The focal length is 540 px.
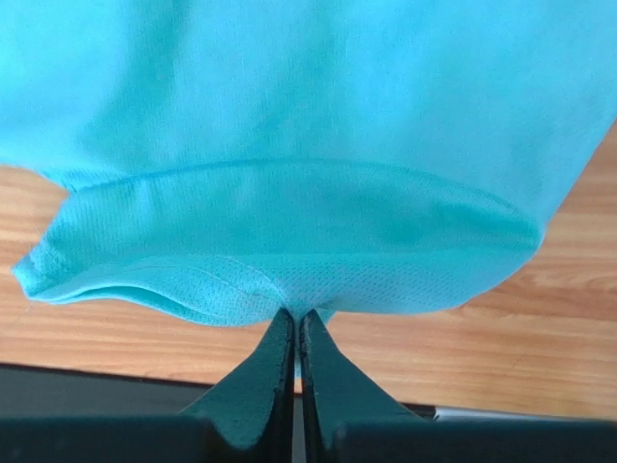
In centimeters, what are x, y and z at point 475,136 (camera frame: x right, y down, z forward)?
(6.1, -3.4, 19.9)

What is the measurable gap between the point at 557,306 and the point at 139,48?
7.80 inches

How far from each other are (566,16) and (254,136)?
114mm

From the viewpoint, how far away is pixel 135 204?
0.215 meters

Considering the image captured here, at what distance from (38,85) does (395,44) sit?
130 millimetres

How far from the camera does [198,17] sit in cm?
18.8

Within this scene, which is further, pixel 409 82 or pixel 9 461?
pixel 409 82

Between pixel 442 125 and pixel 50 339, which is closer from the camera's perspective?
pixel 442 125

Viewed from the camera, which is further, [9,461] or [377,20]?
[377,20]

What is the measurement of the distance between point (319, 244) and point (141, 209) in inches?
2.85

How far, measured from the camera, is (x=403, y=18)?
0.606 ft

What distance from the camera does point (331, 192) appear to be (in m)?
0.206

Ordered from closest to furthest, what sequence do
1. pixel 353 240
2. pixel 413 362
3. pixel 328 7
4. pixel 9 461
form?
pixel 9 461 → pixel 328 7 → pixel 353 240 → pixel 413 362

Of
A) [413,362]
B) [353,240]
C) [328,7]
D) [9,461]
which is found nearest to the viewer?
[9,461]

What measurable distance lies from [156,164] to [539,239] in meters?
0.154

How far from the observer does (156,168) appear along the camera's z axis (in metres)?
0.212

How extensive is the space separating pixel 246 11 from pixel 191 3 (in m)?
0.019

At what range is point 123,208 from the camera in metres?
0.215

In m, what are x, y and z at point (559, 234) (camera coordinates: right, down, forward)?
(0.102, 0.001, 0.220)

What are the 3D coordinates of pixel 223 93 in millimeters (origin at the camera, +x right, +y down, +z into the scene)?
(-31, -50, 198)

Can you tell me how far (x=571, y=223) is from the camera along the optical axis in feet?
0.716

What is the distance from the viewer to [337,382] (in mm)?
92

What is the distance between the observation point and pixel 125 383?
26.3cm
